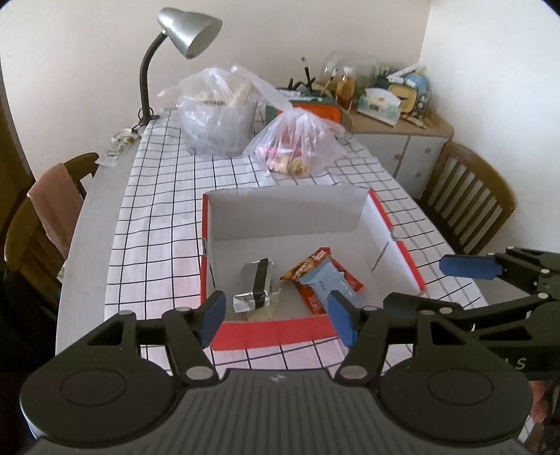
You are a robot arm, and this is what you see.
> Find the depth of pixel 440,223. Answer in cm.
About 102.4 cm.
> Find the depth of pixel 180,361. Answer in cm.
About 6.3 cm.
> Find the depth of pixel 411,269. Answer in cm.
About 31.3 cm.
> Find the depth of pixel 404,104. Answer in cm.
About 93.1 cm.
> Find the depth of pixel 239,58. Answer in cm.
About 78.4 cm.
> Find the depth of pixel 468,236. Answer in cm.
About 89.8 cm.
